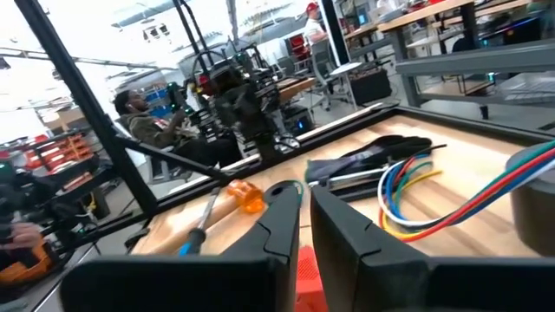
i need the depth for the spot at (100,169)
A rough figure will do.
In this image, the depth of the spot at (100,169) is roughly 95 centimetres.
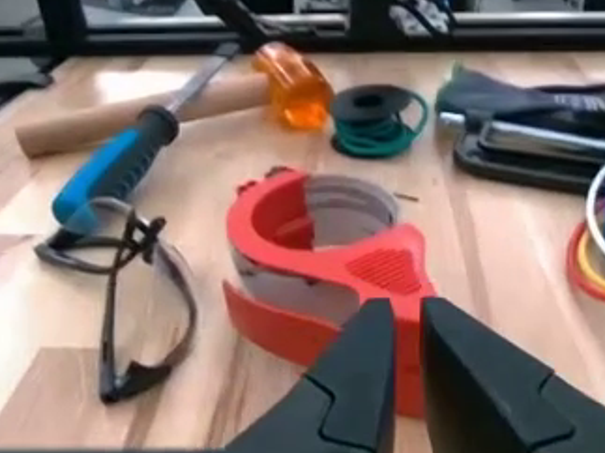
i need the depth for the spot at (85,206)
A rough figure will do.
In this image, the depth of the spot at (85,206) is roughly 38 centimetres.
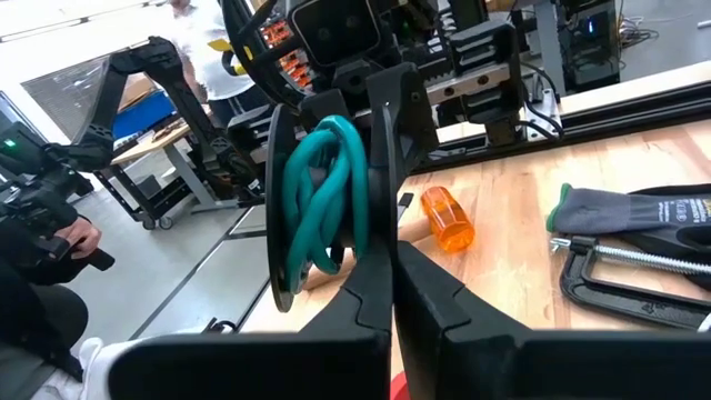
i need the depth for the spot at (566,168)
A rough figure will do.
In this image, the depth of the spot at (566,168) is roughly 52 centimetres.
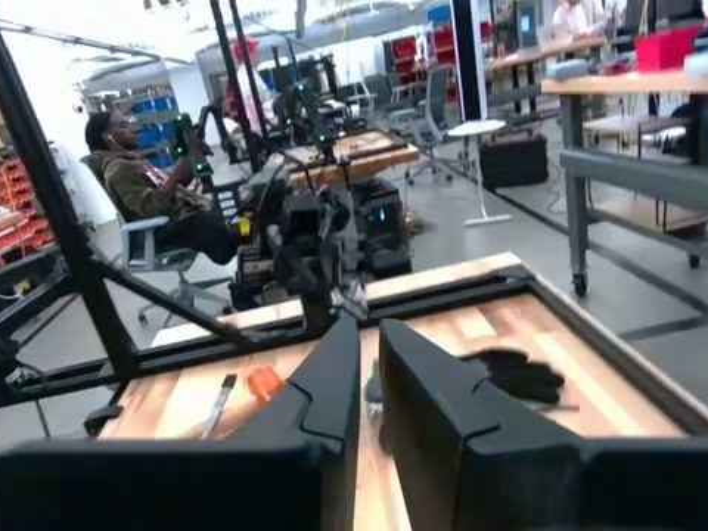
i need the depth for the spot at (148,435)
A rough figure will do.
In this image, the depth of the spot at (148,435) is roughly 68 centimetres.
